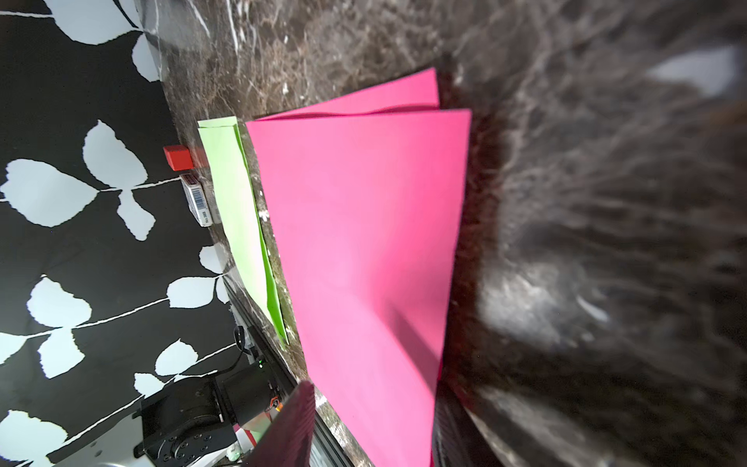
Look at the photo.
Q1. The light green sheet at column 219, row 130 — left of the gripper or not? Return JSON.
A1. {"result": true}

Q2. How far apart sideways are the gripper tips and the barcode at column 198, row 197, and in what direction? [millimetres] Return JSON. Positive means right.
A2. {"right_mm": -279}

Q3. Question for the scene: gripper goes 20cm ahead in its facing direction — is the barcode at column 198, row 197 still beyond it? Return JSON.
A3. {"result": true}

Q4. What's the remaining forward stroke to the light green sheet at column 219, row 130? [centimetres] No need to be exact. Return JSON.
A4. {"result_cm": 19}

